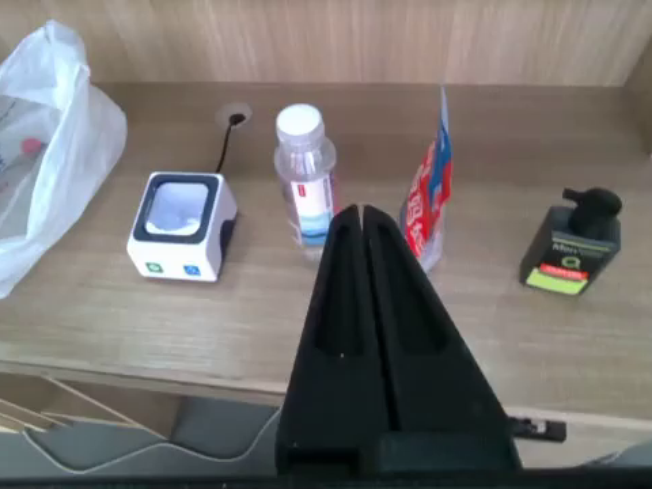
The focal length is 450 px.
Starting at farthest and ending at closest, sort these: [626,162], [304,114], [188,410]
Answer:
[188,410] > [626,162] > [304,114]

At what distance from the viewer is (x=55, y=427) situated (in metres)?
1.170

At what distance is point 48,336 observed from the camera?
498mm

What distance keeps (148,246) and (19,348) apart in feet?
0.624

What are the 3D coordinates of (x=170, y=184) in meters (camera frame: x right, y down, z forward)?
(-0.186, -0.072, 0.526)

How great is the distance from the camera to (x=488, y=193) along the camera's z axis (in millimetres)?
569

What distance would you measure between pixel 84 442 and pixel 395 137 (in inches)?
43.99

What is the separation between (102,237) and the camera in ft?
1.860

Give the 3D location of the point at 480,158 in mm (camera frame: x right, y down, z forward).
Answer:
(209, -118, 603)

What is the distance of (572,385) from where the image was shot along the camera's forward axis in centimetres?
43.4

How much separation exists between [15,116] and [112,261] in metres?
0.295

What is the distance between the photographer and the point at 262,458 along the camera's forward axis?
1098mm

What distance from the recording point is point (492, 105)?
2.172 feet

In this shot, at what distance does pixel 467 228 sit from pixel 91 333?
0.457m

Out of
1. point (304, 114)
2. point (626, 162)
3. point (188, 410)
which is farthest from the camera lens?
point (188, 410)

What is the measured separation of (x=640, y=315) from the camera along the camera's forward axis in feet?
1.533

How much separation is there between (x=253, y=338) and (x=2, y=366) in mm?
297

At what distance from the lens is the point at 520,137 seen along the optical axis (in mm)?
619

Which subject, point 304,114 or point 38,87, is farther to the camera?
point 38,87

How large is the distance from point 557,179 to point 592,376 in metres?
0.256

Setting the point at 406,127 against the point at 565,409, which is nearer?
the point at 565,409

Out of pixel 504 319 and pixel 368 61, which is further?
pixel 368 61

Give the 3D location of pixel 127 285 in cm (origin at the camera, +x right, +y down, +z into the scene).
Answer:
(-23.9, 5.0, 52.7)
